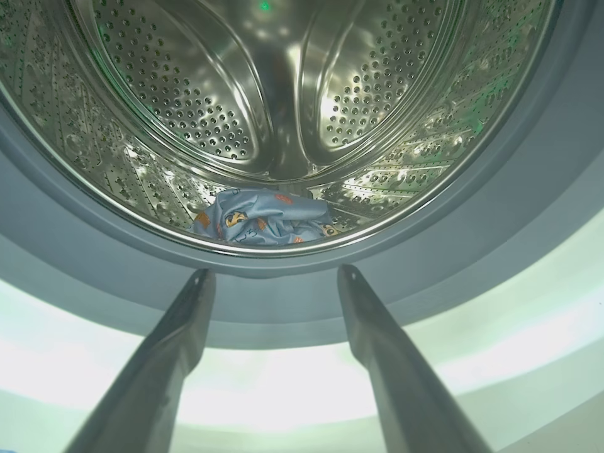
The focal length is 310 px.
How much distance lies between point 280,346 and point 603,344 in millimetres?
208

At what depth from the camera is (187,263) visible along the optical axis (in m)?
0.22

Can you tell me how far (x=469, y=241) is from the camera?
0.18m

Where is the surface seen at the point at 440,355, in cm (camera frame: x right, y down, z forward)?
(9.8, 9.1, 22.5)

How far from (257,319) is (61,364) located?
0.13 m

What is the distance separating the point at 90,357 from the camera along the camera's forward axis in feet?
0.59

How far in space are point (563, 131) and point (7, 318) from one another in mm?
295

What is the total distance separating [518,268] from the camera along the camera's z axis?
0.17 meters

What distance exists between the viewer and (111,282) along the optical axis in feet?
0.57

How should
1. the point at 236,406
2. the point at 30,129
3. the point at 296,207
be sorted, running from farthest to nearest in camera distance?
the point at 296,207 → the point at 236,406 → the point at 30,129

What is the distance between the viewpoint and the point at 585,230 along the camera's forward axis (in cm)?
16.1

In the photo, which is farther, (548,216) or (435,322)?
(435,322)

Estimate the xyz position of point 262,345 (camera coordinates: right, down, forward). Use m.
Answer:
(-0.026, 0.076, 0.198)

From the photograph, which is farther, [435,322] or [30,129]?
[435,322]

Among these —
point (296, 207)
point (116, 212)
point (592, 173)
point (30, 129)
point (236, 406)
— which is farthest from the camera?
point (296, 207)

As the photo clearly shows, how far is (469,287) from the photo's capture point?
18.2cm

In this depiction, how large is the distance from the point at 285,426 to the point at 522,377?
0.18 metres

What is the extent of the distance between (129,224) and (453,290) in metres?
0.21

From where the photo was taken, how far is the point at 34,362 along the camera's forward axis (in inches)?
7.04

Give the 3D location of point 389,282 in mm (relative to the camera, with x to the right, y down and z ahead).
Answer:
(55, 36, 199)

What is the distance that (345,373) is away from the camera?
0.726 ft

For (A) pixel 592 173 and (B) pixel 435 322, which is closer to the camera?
(A) pixel 592 173

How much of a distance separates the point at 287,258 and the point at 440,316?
4.42 inches
